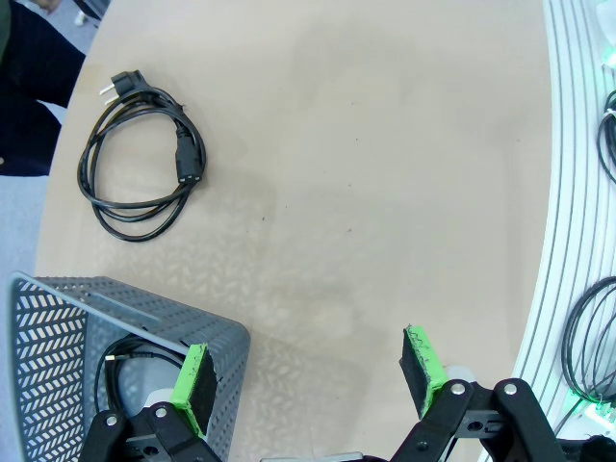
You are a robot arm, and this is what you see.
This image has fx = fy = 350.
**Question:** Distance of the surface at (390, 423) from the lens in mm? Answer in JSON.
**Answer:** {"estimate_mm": 320}

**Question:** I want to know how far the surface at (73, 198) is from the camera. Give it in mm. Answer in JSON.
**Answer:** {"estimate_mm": 361}

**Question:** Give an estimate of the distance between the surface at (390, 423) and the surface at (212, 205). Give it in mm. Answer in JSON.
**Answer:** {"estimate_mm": 292}

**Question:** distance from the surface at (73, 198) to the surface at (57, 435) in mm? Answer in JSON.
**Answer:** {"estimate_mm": 300}

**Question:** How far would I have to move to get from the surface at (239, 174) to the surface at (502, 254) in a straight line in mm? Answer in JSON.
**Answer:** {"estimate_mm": 279}

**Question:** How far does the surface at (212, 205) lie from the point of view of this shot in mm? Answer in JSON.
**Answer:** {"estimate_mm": 343}

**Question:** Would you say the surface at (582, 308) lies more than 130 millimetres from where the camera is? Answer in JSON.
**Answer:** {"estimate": true}

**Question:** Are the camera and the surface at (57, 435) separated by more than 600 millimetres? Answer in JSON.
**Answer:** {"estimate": false}

